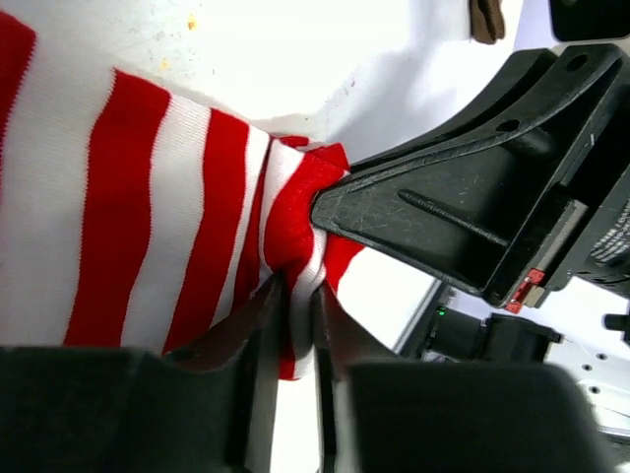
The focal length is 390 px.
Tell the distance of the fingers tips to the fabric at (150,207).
0.065 m
